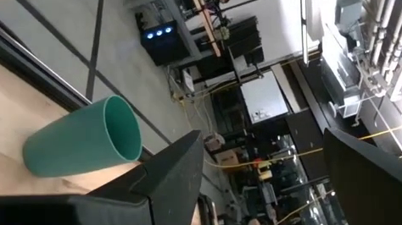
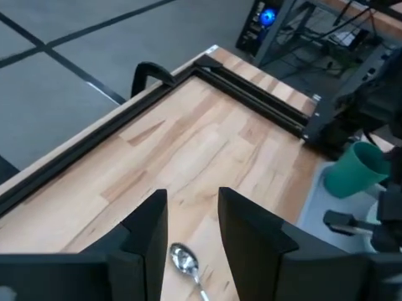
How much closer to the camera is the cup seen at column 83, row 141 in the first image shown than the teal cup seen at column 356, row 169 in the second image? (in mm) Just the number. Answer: 198
